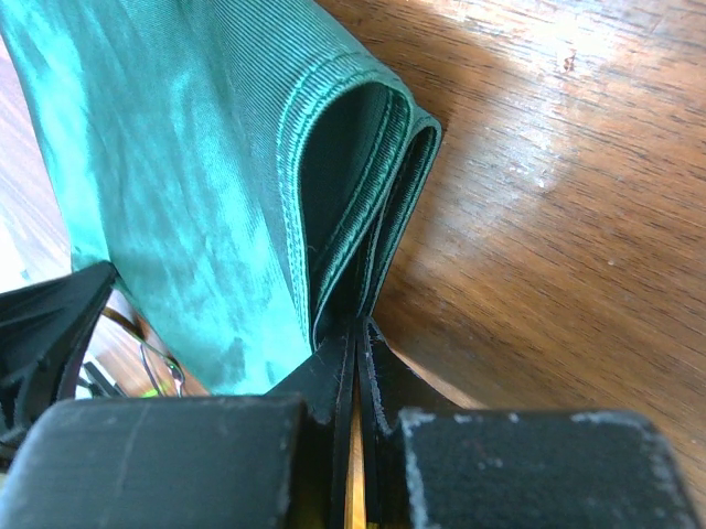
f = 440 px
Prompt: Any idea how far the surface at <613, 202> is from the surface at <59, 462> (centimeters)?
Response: 9.3 centimeters

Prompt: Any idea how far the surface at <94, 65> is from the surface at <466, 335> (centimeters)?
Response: 19.5 centimeters

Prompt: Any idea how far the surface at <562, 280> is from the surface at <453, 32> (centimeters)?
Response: 5.9 centimeters

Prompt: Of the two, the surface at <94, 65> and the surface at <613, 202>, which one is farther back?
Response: the surface at <94, 65>

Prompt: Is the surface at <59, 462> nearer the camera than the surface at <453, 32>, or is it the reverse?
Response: the surface at <59, 462>

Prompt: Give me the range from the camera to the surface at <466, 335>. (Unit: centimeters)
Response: 12.5 centimeters

